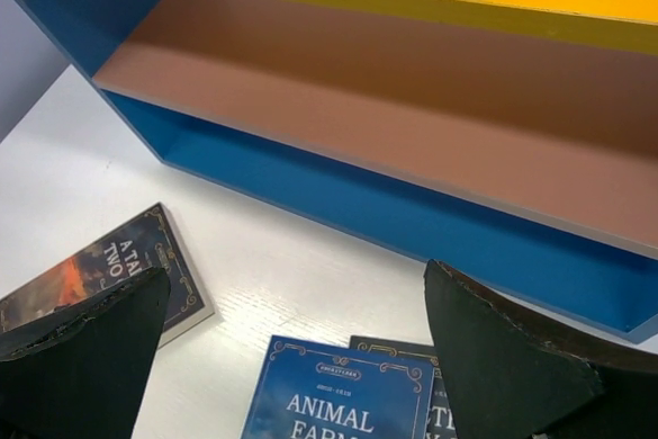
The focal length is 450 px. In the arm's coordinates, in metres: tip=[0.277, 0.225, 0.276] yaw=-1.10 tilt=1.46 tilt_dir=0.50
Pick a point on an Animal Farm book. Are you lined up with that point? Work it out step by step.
Animal Farm book: at (336, 417)
Spot straight below the gripper: (378, 400)
Error right in the image ≈ -0.034 m
Error up in the image ≈ -0.009 m
Image right, in the arm's axes = (cos(yaw), sin(yaw)) = (cos(-1.10), sin(-1.10)) = (0.454, -0.891)
Image up, in the arm's axes = (-sin(yaw), cos(yaw)) = (0.891, 0.454)
Move = error right × image right + error up × image up = -0.034 × (0.454, -0.891) + (-0.009) × (0.891, 0.454) = (-0.023, 0.026) m
New position = tip + move = (0.277, 0.225) + (-0.023, 0.026) = (0.254, 0.251) m
Distance to move = √((-0.023)² + 0.026²) = 0.035 m
Lined up (within 0.02 m)? 0.035 ≥ 0.02, so no
